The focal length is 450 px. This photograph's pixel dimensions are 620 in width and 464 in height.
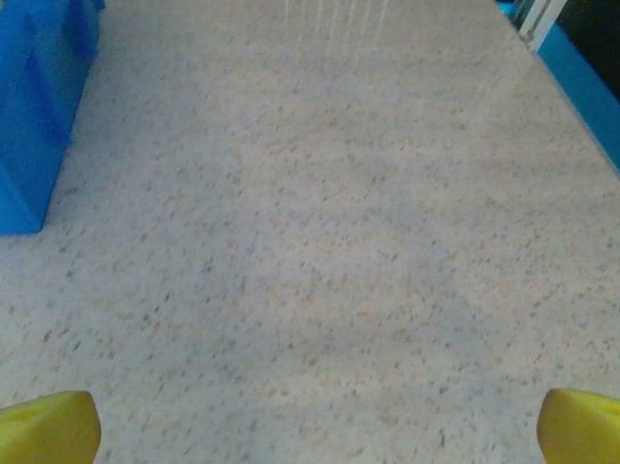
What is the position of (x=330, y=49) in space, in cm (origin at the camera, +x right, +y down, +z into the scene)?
(1.8, -16.2, 39.9)

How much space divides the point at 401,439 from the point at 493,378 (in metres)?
0.063

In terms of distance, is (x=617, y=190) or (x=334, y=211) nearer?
(x=334, y=211)

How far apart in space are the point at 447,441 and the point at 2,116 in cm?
25.6

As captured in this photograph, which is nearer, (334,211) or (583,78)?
(334,211)

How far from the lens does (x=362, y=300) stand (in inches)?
9.92

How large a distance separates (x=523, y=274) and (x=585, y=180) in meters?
0.118

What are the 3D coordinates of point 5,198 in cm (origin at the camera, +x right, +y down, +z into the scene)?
(-15.1, -1.7, 21.8)

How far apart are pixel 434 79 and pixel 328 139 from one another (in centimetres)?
13.2

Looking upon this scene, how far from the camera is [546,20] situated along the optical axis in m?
0.492

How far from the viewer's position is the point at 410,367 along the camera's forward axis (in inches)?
9.12

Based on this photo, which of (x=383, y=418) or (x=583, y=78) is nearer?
(x=383, y=418)

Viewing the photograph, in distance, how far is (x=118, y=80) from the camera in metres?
0.339

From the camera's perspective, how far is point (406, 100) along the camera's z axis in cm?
36.9

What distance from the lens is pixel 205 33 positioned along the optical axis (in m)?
0.391

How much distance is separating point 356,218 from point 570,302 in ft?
0.464

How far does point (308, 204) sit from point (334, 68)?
15.5cm

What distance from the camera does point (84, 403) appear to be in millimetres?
88

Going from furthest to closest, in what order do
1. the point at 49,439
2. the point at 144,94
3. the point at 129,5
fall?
the point at 129,5
the point at 144,94
the point at 49,439

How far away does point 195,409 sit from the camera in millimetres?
206

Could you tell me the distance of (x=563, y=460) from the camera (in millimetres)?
83

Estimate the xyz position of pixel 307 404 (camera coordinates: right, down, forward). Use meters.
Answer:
(-0.001, 0.085, 0.214)

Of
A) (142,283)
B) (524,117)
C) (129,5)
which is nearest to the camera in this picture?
(142,283)
